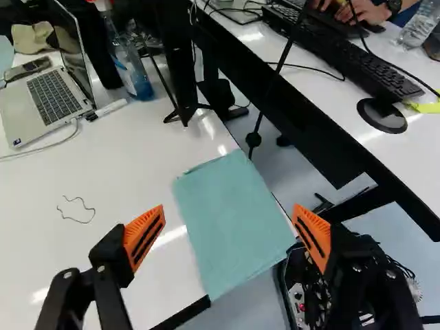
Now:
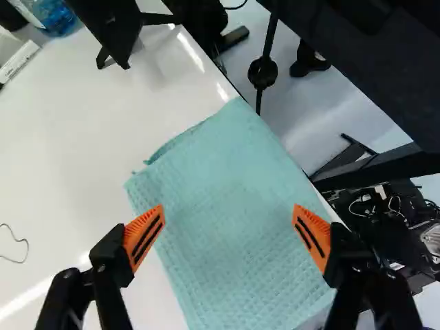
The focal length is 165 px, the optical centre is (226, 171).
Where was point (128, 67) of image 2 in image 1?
[187, 126]
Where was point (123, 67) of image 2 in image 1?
[184, 125]
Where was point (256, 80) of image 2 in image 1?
[249, 142]
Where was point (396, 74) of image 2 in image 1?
[315, 149]
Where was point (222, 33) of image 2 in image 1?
[229, 108]
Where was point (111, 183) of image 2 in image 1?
[160, 182]
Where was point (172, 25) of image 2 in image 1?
[209, 109]
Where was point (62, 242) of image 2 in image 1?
[123, 211]
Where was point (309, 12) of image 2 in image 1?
[278, 116]
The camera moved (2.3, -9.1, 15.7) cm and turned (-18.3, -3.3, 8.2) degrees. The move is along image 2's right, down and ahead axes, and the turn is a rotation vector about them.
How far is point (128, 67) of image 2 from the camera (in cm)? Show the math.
Match in image 1: (187, 126)
Lens distortion: small
Corrected for the turn = (187, 126) rotated by (18.3, 3.3, -8.2) degrees = (181, 70)
Disparity in x = 181 − 128 = 53 px
Pixels from centre = 181 − 226 = -45 px
Depth = (focal length × move right − pixels from centre × move ahead) ÷ disparity = (165 × 2.3 − (-45) × 15.7) ÷ 53 = (379.5 − (-706.5)) ÷ 53 = 1086 ÷ 53 = 20.5 cm
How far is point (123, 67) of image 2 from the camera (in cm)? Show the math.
Match in image 1: (184, 125)
Lens distortion: small
Corrected for the turn = (184, 125) rotated by (18.3, 3.3, -8.2) degrees = (177, 69)
Disparity in x = 177 − 123 = 54 px
Pixels from centre = 177 − 226 = -49 px
Depth = (focal length × move right − pixels from centre × move ahead) ÷ disparity = (165 × 2.3 − (-49) × 15.7) ÷ 54 = (379.5 − (-769.3)) ÷ 54 = 1148.8 ÷ 54 = 21.3 cm
